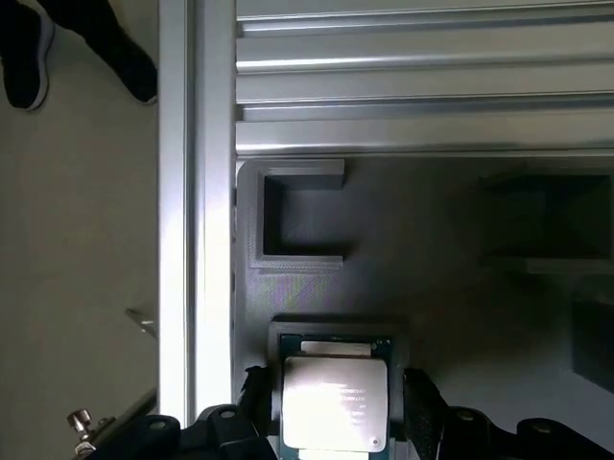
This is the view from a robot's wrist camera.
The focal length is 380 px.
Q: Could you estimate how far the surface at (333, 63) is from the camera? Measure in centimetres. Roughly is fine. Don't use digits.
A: eighteen centimetres
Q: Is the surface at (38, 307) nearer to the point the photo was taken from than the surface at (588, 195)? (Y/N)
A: N
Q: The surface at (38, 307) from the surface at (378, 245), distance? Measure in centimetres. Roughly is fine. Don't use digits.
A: one hundred twenty-six centimetres
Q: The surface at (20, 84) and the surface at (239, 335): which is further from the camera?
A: the surface at (20, 84)
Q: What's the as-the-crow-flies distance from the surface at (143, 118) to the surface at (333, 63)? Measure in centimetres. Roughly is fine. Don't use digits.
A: one hundred five centimetres
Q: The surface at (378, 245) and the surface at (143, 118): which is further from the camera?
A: the surface at (143, 118)
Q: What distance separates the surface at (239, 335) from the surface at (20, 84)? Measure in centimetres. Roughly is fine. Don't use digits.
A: one hundred thirty-one centimetres
